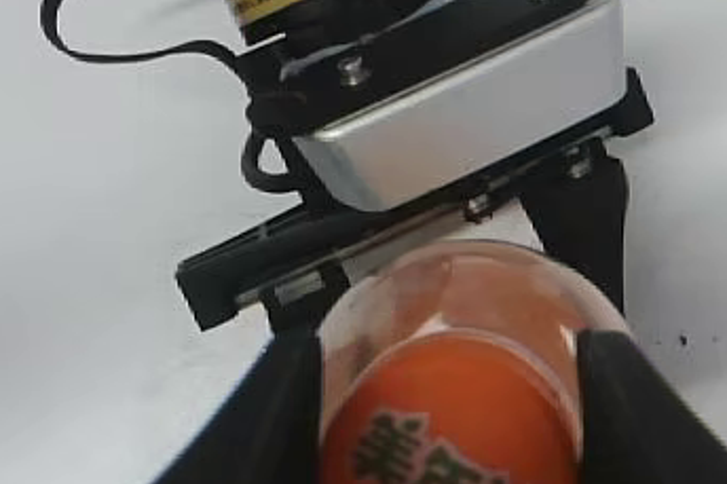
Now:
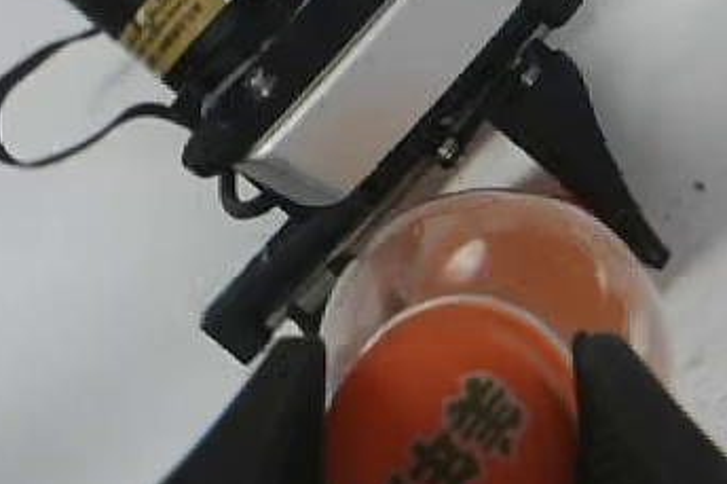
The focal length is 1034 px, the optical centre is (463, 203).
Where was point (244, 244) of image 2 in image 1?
[235, 210]
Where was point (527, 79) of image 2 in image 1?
[575, 171]
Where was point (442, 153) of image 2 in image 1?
[471, 205]
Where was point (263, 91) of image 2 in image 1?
[351, 80]
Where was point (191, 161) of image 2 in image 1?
[252, 116]
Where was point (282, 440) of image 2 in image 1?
on the gripper
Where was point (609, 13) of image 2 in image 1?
[666, 143]
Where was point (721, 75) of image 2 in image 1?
out of view
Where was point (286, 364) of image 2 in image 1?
on the gripper
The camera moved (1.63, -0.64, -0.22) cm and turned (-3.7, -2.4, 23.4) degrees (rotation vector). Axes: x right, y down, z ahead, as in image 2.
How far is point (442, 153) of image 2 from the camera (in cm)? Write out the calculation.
Same point in image 1: (471, 205)
Lens distortion: small
Corrected for the turn = (471, 205) rotated by (3.7, 2.4, -23.4) degrees = (500, 128)
Parallax in x = 500 - 442 = 58 px
Pixels from centre = 500 - 463 = 37 px
Depth = (focal length * move right - pixels from centre * move ahead) / parallax = (1034 * 1.63 - 37 * (-0.22)) / 58 = (1685.42 - (-8.14)) / 58 = 1693.56 / 58 = 29.2 cm
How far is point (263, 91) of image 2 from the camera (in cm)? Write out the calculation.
Same point in image 1: (351, 80)
Lens distortion: small
Corrected for the turn = (351, 80) rotated by (3.7, 2.4, -23.4) degrees = (340, 61)
Parallax in x = 340 - 263 = 77 px
Pixels from centre = 340 - 463 = -123 px
Depth = (focal length * move right - pixels from centre * move ahead) / parallax = (1034 * 1.63 - (-123) * (-0.22)) / 77 = (1685.42 - 27.06) / 77 = 1658.36 / 77 = 21.5 cm
